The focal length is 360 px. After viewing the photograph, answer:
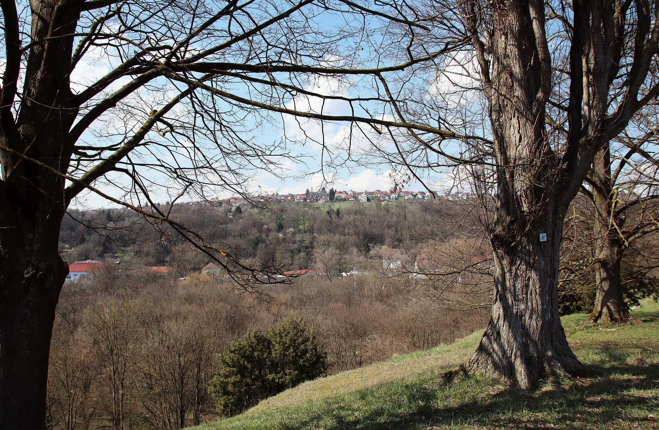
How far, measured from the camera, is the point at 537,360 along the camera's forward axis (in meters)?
4.68

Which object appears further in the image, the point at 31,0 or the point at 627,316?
the point at 627,316

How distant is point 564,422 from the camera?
3.44m

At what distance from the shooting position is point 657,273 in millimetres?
10914

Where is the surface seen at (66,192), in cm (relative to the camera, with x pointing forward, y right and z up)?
(343, -253, 22)

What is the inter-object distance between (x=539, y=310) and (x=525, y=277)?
17.8 inches

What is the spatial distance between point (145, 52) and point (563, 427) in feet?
16.6

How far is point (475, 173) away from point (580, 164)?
150cm

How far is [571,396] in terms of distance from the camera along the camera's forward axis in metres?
4.02

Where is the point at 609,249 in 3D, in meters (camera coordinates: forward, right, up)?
(9.05, 7.10, -0.86)

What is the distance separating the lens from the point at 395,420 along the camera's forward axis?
398cm

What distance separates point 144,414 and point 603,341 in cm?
2313

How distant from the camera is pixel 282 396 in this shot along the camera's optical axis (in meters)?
11.8

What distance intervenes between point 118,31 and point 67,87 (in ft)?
2.31

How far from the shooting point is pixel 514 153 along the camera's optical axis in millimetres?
4879

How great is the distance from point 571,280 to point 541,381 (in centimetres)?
593

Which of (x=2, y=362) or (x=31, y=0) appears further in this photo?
(x=31, y=0)

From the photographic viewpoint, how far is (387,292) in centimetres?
3419

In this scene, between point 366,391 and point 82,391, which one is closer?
point 366,391

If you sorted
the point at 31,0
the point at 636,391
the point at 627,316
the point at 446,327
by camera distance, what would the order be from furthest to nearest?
the point at 446,327
the point at 627,316
the point at 636,391
the point at 31,0

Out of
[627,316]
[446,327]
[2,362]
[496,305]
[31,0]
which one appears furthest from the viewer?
[446,327]

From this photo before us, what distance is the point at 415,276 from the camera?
32.8 feet

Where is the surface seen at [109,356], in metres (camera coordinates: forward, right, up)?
(18.30, -11.29, -7.26)
